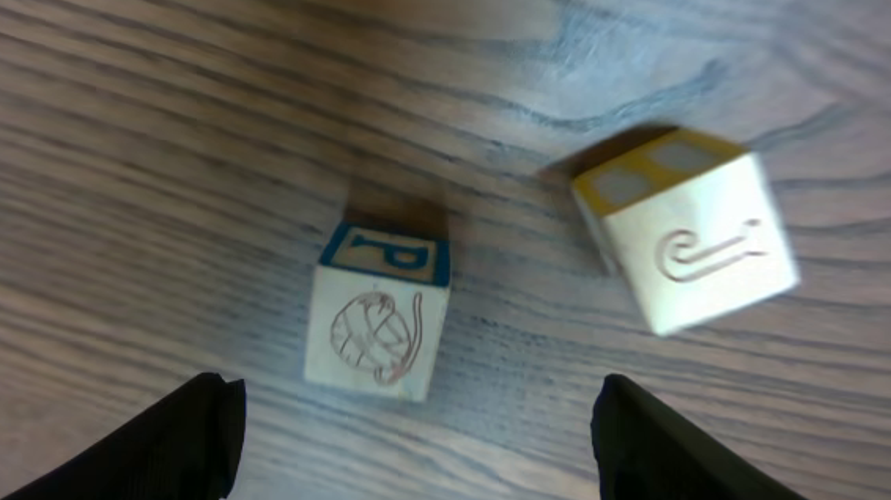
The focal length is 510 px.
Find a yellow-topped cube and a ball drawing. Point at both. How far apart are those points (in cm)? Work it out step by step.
Yellow-topped cube: at (685, 238), depth ≈ 9.9 cm
Ball drawing: at (380, 316), depth ≈ 11.1 cm
Difference across the image ≈ 6.2 cm
Depth difference = 11.1 - 9.9 = 1.2 cm
Total distance = √(difference across the image² + depth difference²) = √(6.2² + 1.2²) = 6.3 cm
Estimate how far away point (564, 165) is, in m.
0.126
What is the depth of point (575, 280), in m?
0.136
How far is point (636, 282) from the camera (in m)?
0.103
